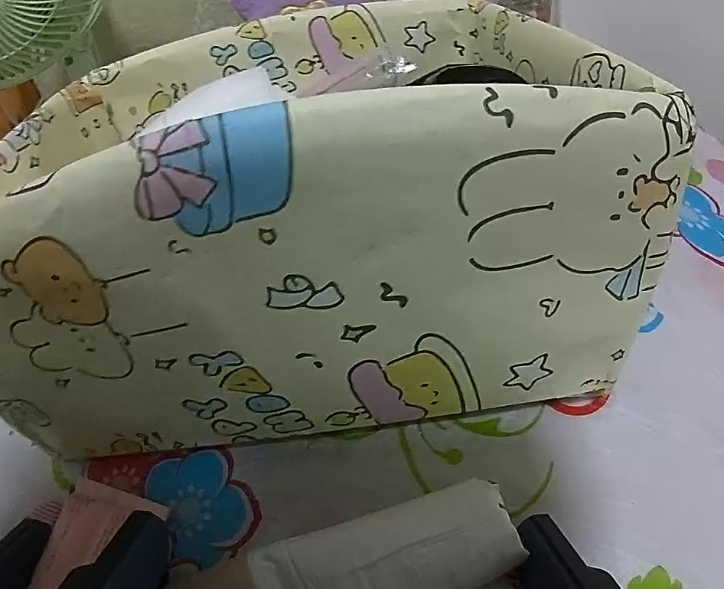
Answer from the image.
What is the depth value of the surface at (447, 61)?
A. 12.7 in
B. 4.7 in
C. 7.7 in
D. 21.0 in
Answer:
C. 7.7 in
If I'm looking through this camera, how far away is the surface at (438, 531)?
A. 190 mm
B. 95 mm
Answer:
B. 95 mm
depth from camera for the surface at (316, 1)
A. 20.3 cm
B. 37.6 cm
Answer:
B. 37.6 cm
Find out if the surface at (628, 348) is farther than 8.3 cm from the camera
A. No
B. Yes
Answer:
B. Yes
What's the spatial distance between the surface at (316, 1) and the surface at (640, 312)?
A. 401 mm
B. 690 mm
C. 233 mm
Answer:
A. 401 mm
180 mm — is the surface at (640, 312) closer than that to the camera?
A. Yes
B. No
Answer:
A. Yes
